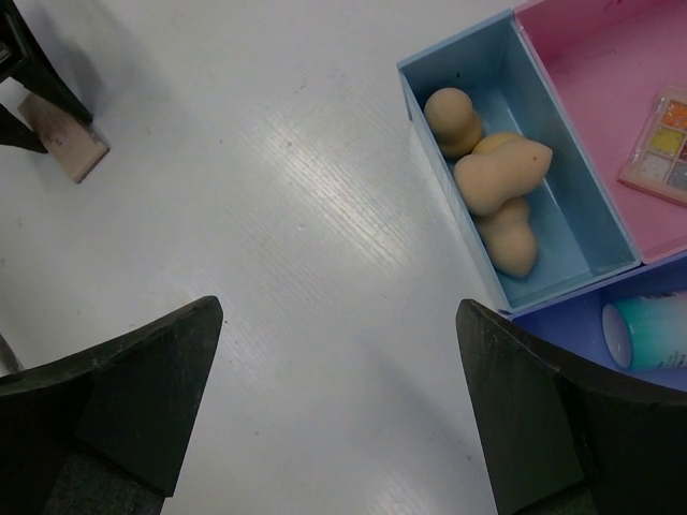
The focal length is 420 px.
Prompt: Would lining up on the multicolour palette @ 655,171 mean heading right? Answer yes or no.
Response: Yes.

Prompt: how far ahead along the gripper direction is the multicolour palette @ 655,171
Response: 0.146 m.

